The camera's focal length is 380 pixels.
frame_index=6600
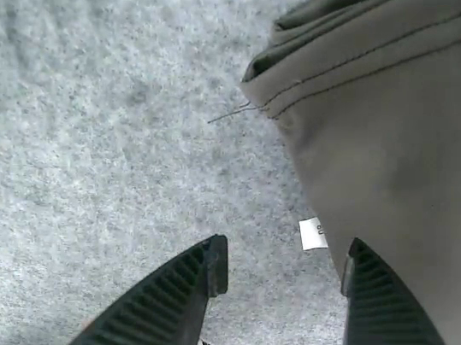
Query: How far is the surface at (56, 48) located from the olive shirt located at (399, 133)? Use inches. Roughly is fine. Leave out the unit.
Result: 5
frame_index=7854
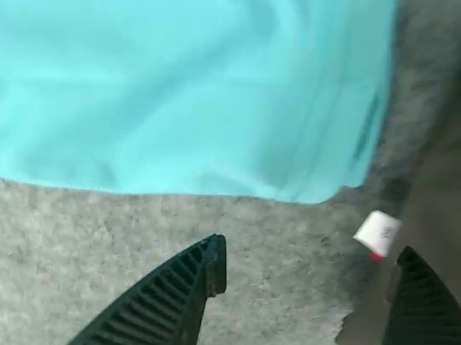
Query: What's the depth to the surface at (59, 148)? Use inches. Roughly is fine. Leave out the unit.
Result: 6
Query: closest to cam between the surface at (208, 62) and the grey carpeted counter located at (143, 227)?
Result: surface at (208, 62)
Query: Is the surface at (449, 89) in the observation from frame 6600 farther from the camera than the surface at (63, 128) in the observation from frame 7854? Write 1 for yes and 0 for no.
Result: 0
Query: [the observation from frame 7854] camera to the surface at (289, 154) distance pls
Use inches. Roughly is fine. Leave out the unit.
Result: 6
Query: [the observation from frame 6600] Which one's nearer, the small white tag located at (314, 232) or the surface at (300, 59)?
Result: surface at (300, 59)
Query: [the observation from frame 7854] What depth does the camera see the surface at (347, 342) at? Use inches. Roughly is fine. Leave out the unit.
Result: 7
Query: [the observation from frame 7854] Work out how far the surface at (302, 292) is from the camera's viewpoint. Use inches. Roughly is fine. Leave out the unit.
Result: 8
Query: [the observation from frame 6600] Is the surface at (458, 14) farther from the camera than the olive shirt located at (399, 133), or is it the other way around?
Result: olive shirt located at (399, 133)
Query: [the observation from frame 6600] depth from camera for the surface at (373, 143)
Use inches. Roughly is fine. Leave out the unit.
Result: 5
